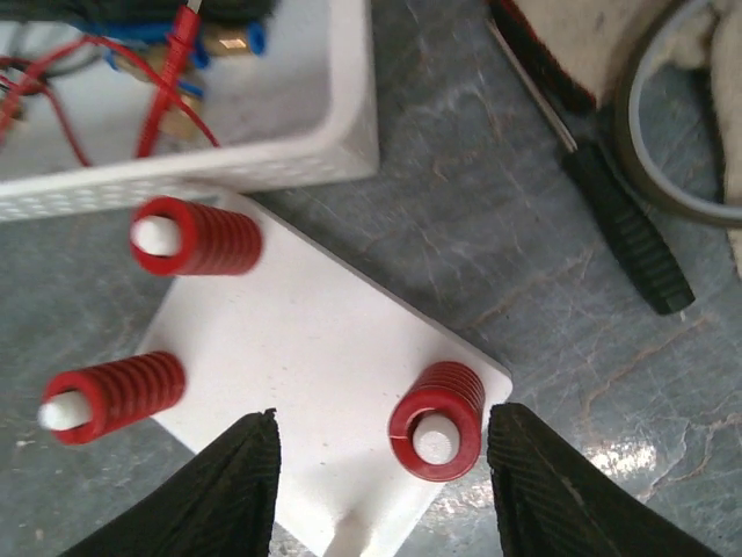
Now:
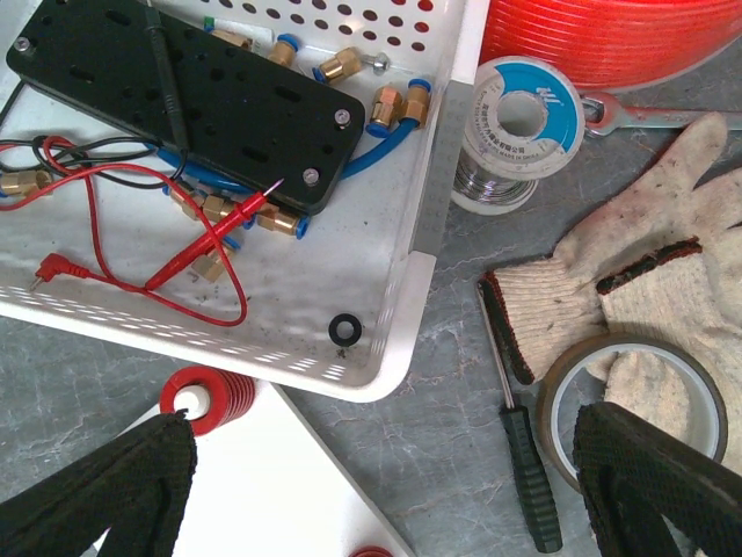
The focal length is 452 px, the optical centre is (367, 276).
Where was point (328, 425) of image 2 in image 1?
[359, 251]
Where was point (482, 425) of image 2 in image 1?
[545, 190]
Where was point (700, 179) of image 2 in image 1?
out of view
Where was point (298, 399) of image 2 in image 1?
[319, 234]
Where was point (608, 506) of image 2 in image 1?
on the gripper
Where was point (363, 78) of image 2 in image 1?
out of view
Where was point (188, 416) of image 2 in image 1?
[158, 250]
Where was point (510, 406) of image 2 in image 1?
[573, 149]
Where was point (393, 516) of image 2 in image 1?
[464, 330]
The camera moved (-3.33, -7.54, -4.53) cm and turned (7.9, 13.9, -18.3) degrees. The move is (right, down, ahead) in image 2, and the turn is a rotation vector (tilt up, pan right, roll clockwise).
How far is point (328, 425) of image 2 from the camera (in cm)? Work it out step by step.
Match in image 1: (359, 251)
Lens distortion: small
Without the rotation = (359, 251) rotated by (-7.9, -13.9, 18.3) degrees = (247, 294)
Shift in y = 294 - 425 = -131 px
Pixels from centre = 294 - 276 = 18 px
Depth = (focal length * move down - pixels from centre * move ahead) / shift = (452 * (-7.54) - 18 * (-4.53)) / (-131) = (-3408.08 - (-81.54)) / (-131) = -3326.54 / (-131) = 25.4 cm
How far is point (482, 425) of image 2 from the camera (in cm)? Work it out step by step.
Match in image 1: (545, 190)
Lens distortion: small
Without the rotation = (545, 190) rotated by (-7.9, -13.9, 18.3) degrees = (435, 295)
Shift in y = 295 - 425 = -130 px
Pixels from centre = 295 - 276 = 19 px
Depth = (focal length * move down - pixels from centre * move ahead) / shift = (452 * (-7.54) - 19 * (-4.53)) / (-130) = (-3408.08 - (-86.07)) / (-130) = -3322.01 / (-130) = 25.6 cm
